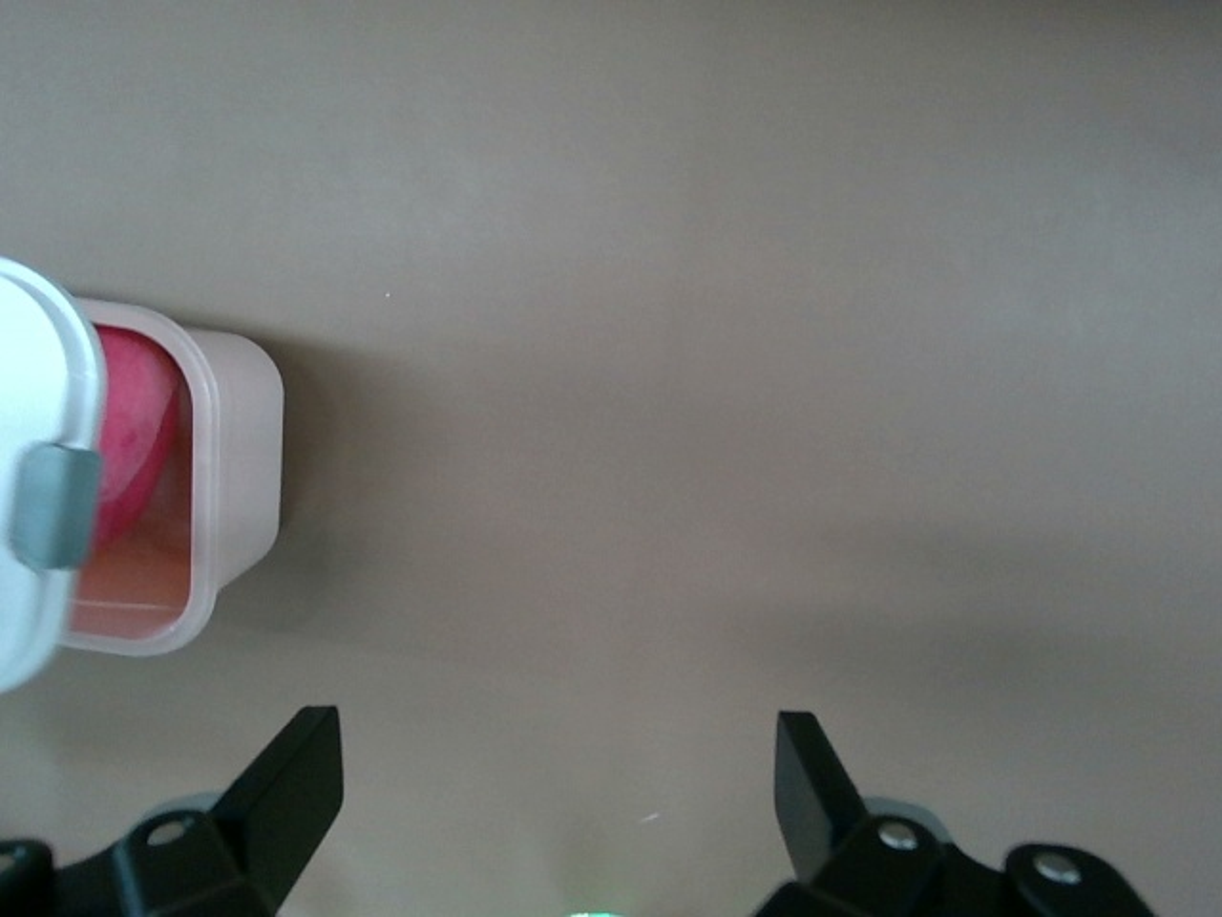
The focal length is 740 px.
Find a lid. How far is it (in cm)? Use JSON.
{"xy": [52, 371], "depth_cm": 38.2}
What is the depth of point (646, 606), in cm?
61.1
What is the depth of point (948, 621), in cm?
59.1
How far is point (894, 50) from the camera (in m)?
0.52
